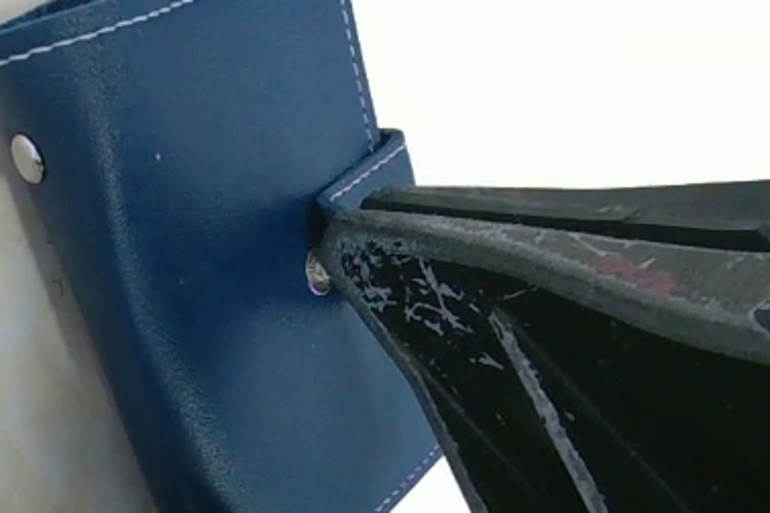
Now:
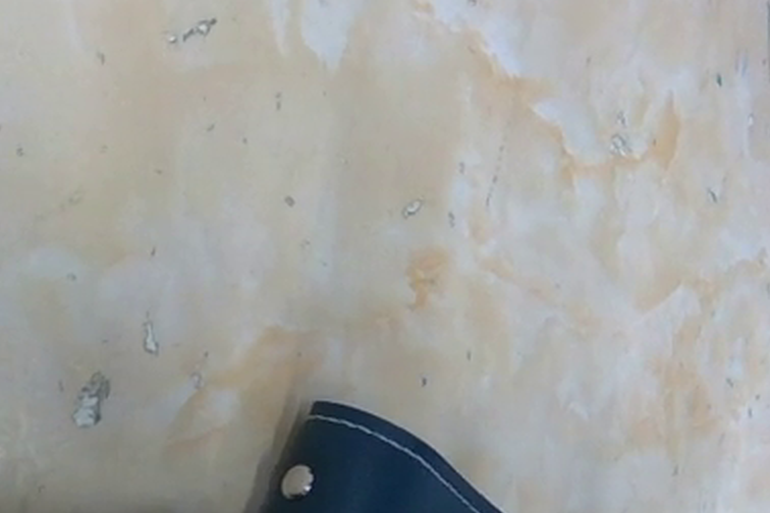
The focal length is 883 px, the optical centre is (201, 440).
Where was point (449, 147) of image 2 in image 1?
out of view
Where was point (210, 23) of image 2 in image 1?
out of view
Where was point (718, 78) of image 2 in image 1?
out of view
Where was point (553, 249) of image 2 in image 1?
out of view
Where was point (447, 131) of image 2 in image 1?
out of view
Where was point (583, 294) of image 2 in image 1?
out of view
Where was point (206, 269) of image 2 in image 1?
out of view
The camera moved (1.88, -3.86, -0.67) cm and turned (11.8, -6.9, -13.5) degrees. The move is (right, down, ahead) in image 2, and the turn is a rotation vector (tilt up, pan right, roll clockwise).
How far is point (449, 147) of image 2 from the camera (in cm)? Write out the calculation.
Same point in image 1: out of view, so can't triangulate
Depth by eye ≈ 19.0 cm
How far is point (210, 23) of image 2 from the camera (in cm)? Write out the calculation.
Same point in image 1: out of view, so can't triangulate
Depth by eye ≈ 14.9 cm
